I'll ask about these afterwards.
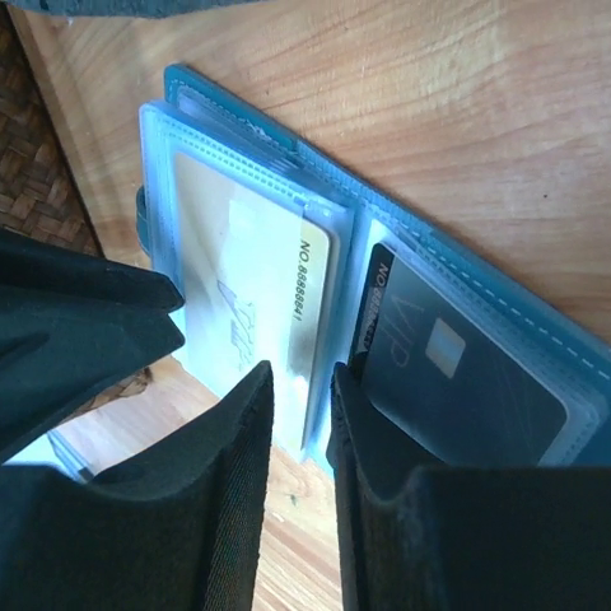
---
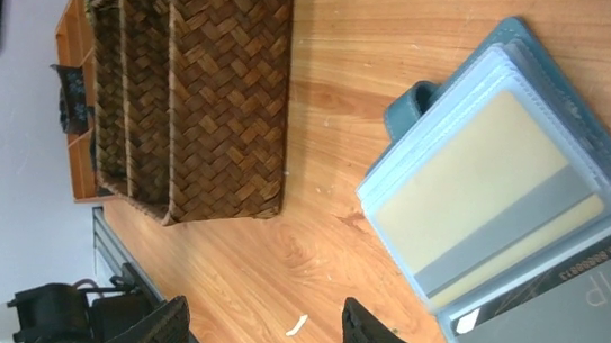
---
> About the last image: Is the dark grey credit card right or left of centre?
Right.
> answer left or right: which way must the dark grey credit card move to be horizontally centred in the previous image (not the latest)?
Left.
